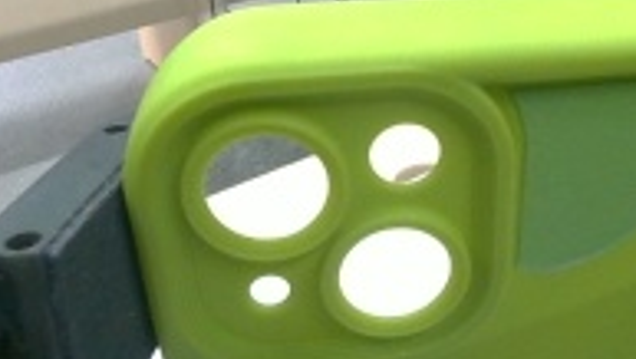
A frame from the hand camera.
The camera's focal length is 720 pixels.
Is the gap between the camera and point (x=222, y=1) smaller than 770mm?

No

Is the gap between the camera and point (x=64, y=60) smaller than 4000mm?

Yes

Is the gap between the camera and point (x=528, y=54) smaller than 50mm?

No

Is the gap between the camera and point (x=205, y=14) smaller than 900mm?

No

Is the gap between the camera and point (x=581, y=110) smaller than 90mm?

Yes

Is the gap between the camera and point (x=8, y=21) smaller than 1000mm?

No

